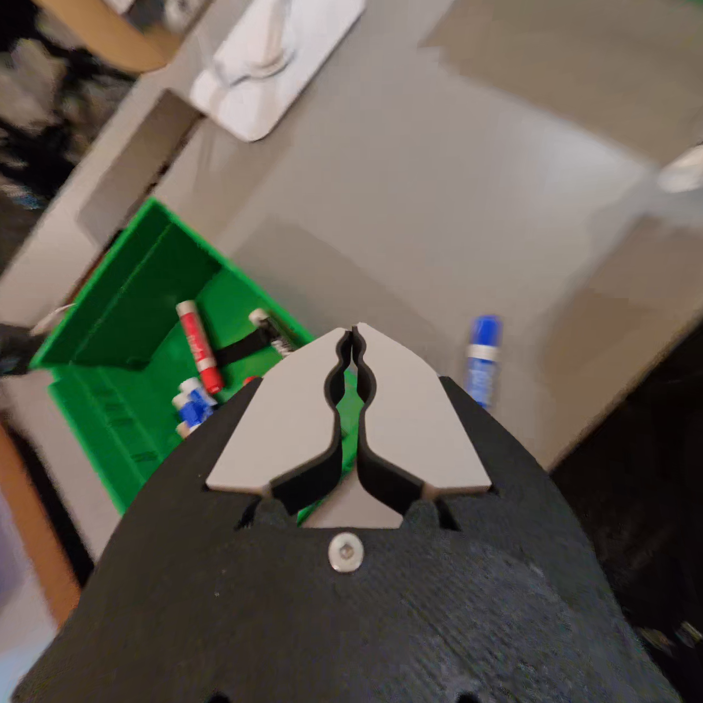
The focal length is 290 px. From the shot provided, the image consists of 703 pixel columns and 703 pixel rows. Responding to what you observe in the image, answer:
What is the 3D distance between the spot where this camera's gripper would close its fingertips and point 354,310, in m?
0.17

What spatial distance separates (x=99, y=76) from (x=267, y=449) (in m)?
2.53

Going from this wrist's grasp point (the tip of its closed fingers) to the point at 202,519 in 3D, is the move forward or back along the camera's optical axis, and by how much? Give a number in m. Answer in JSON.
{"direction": "back", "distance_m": 0.086}

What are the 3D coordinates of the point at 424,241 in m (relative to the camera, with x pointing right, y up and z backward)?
(0.074, 0.113, -0.302)

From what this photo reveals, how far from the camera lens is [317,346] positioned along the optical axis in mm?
112

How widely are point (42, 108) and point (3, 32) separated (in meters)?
0.86

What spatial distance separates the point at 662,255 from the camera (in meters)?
0.24

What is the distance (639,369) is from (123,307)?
0.49 m

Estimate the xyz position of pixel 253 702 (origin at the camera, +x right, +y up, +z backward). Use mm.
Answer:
(-12, -43, -36)

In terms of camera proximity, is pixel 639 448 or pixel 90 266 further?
pixel 90 266

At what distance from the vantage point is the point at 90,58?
4.868 feet

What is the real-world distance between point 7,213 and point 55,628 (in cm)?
258.8

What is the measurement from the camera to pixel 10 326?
0.42 meters

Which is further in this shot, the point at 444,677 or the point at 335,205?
the point at 335,205

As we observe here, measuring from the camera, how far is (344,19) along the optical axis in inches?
14.32

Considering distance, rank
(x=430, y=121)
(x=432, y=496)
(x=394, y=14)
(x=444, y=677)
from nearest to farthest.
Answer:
1. (x=444, y=677)
2. (x=432, y=496)
3. (x=430, y=121)
4. (x=394, y=14)

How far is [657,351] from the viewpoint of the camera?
0.23 metres

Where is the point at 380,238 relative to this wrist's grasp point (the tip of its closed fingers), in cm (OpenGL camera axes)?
(3.2, 11.2, -17.2)

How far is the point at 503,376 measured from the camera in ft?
0.86

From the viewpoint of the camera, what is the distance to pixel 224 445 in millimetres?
73

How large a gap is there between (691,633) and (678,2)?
1.769 ft

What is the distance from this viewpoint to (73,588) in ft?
1.16

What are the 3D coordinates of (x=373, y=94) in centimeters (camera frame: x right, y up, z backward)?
(2.5, 29.8, -34.3)

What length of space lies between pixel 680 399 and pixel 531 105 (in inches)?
12.64

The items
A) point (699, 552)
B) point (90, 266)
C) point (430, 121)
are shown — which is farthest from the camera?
point (90, 266)

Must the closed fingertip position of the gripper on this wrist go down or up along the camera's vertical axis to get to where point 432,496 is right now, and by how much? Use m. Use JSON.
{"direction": "down", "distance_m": 0.040}
